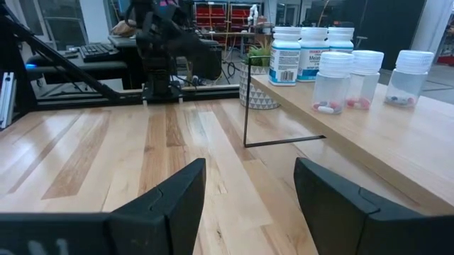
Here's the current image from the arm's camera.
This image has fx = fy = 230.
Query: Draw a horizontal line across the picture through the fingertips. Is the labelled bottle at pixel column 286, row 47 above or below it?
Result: Above
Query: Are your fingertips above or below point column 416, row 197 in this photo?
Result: Above
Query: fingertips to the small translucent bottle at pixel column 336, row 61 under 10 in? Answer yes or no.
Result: Yes
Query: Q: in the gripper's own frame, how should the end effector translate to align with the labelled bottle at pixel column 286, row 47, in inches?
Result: 2.8 in right and 2.0 in up
